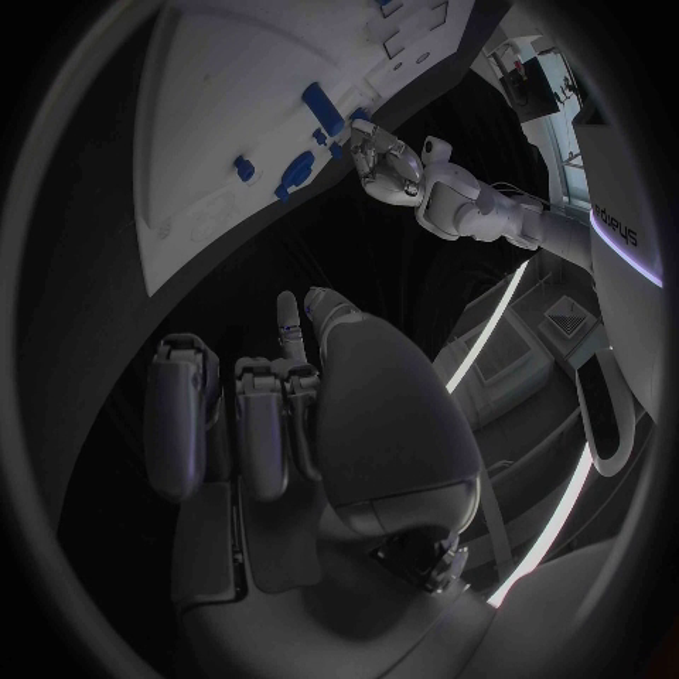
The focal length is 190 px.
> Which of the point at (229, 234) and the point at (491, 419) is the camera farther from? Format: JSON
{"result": "point at (491, 419)"}
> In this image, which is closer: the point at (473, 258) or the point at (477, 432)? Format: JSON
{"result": "point at (473, 258)"}
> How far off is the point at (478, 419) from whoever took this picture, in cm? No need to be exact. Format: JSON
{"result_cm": 165}
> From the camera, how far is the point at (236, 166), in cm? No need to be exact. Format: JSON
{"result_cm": 11}
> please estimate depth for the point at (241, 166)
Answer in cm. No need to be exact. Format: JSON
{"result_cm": 11}
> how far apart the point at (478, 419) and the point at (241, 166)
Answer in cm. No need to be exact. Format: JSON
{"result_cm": 239}
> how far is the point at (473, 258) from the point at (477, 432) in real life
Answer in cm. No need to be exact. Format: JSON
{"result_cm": 159}
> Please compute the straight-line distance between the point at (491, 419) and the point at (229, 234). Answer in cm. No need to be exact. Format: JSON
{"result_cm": 246}
